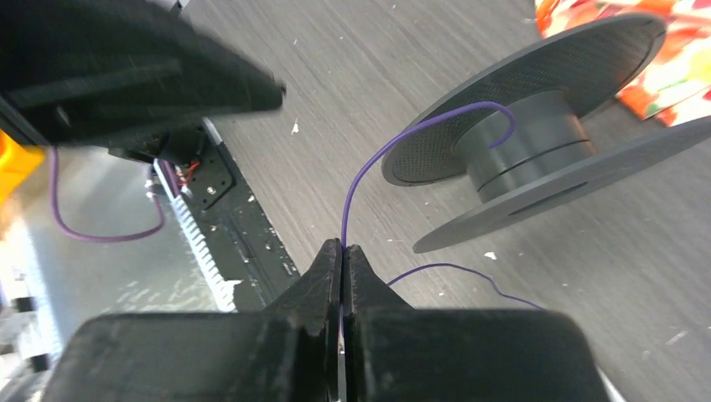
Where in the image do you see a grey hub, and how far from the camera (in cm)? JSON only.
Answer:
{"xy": [525, 138], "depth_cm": 22.7}

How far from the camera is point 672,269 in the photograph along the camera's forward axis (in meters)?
0.298

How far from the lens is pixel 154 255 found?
0.547 m

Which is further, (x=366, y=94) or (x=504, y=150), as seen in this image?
(x=366, y=94)

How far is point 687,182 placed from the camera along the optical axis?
0.300 metres

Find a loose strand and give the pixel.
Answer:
[454,265]

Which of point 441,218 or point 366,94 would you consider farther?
point 366,94

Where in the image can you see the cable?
(363, 169)

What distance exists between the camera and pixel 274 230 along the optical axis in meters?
0.467

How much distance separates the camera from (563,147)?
220mm

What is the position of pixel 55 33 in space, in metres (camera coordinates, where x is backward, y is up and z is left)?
(-0.101, 0.049, 0.083)

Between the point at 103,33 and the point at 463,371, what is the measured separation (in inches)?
4.91

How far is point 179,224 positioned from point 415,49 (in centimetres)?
40.5

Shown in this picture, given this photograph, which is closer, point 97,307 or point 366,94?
point 366,94

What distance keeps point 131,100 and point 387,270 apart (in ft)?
1.040

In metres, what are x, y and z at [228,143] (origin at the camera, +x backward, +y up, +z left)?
(-0.514, 0.088, 0.174)

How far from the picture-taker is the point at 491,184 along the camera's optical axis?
24.2 cm

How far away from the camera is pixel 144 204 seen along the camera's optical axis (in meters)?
0.570

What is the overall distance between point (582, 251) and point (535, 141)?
160mm

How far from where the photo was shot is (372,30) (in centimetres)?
43.8
